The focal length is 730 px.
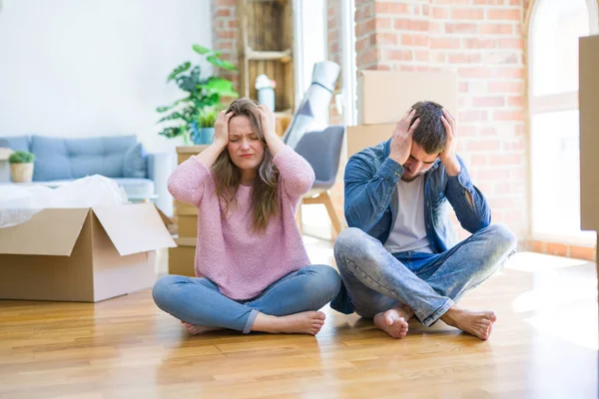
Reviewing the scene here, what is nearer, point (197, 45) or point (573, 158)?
point (573, 158)

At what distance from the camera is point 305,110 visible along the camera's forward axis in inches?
148

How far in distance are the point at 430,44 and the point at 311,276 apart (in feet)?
7.09

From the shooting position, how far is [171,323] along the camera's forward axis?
224cm

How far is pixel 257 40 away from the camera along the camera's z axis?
6.18 m

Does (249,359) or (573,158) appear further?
(573,158)

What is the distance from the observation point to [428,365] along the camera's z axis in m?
1.64

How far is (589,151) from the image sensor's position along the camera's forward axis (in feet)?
3.63

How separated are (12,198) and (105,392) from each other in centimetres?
140

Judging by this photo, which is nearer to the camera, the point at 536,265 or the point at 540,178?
the point at 536,265

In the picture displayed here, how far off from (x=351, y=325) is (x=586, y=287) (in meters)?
1.03

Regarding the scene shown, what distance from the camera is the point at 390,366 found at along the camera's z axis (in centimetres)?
164

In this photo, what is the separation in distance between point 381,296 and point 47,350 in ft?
3.01

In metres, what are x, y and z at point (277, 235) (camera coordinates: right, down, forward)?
(-0.07, 0.11, 2.12)

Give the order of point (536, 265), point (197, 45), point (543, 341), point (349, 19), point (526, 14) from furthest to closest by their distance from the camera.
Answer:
point (197, 45) > point (349, 19) > point (526, 14) > point (536, 265) > point (543, 341)

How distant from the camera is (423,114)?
1871mm

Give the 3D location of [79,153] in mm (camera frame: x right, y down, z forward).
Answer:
(-1734, -366, 5750)

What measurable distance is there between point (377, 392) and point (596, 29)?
93.5 inches

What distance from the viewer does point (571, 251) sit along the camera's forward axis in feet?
11.6

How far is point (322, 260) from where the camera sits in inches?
147

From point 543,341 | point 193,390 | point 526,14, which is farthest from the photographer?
point 526,14

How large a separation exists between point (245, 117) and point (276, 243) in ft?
1.24

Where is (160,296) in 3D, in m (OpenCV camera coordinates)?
(-0.38, 0.27, 2.00)
